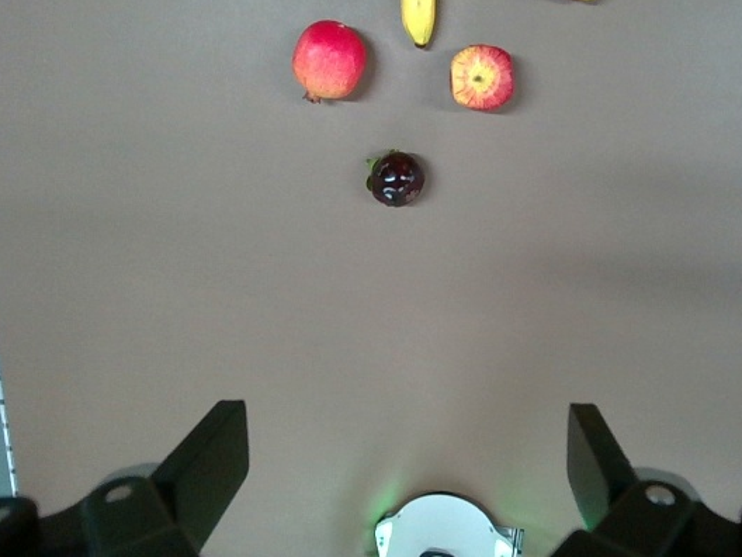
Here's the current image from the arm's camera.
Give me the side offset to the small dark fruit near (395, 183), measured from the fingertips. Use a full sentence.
The lateral shift required before the jaws line up with the small dark fruit near (395, 183) is 4.0 cm to the left.
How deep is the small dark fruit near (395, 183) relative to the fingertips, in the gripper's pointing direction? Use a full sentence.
In the gripper's forward direction, the gap from the tips to the small dark fruit near (395, 183) measures 43.3 cm.
